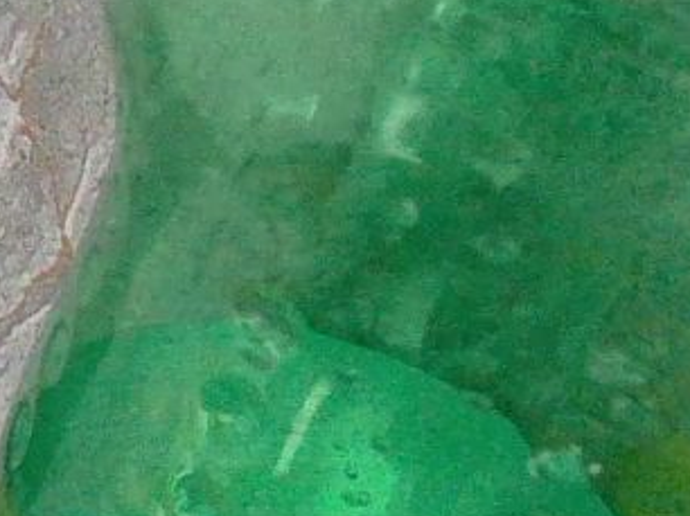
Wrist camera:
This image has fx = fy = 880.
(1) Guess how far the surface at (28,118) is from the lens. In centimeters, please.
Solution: 11.9 centimeters
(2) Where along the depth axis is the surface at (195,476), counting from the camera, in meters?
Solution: 0.055 meters
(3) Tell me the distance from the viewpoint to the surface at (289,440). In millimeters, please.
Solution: 56 millimeters
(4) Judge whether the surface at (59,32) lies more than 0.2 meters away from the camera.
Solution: no
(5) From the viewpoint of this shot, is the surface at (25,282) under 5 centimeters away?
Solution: no
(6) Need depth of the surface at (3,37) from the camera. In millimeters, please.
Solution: 117 millimeters
